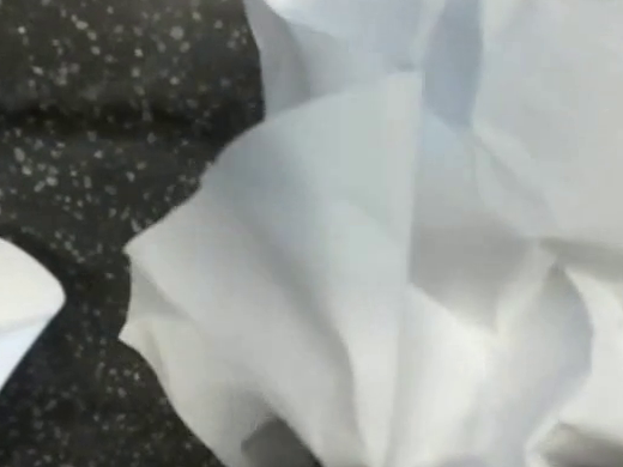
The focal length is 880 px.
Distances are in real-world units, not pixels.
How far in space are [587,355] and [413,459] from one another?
1.14 inches

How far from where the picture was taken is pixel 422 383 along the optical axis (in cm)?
12.4

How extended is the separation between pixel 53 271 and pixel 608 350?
11.8 cm

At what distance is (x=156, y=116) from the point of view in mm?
179

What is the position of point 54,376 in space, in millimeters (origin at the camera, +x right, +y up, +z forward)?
(-57, -32, 196)

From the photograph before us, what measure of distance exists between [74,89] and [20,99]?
0.011 metres

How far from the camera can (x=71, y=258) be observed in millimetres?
188

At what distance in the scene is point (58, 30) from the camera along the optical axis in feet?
0.578

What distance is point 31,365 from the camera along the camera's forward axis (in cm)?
19.6

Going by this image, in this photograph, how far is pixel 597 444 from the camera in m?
0.123

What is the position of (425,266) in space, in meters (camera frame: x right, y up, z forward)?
(0.017, -0.005, 0.126)

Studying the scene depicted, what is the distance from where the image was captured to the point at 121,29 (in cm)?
17.5

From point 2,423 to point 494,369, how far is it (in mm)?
125

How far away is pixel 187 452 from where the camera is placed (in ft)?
0.650

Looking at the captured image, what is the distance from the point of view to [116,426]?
0.650ft

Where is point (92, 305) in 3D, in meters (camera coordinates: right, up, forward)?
(-0.047, -0.016, 0.191)

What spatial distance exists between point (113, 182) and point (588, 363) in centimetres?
10.4

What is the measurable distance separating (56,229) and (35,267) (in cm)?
1.3
